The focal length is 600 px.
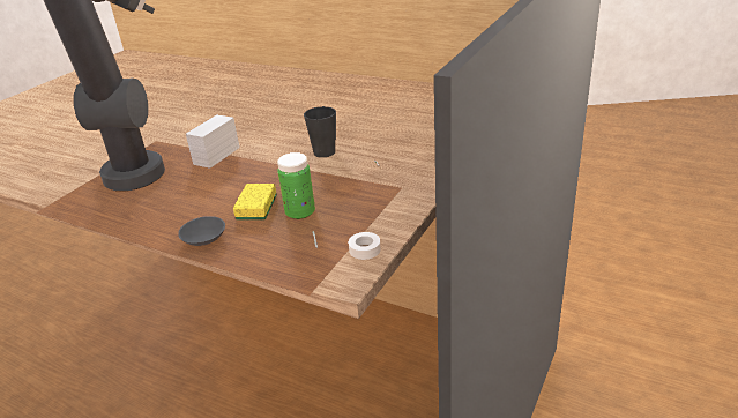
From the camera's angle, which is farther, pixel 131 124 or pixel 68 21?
pixel 131 124

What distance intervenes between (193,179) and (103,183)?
20.3cm

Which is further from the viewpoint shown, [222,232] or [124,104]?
[124,104]

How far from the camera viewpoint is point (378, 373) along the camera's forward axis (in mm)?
1999

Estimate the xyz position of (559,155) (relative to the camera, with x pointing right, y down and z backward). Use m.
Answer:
(0.423, -0.120, -1.358)

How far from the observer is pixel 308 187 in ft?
3.749

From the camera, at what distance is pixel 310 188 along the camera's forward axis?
114.8 cm

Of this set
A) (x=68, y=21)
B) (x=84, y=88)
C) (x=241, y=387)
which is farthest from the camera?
(x=241, y=387)

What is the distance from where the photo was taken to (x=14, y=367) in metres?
2.128

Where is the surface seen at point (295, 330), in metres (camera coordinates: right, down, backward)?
(-0.271, 0.445, -2.195)

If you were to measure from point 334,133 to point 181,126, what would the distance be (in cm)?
48.8

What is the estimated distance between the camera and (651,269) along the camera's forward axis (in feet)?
7.716

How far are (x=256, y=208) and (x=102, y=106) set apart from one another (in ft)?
1.316

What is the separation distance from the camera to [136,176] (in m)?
1.304

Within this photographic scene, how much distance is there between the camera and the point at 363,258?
104.5cm

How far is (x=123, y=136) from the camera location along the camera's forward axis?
4.196 feet

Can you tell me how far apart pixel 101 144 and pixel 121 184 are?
0.302m
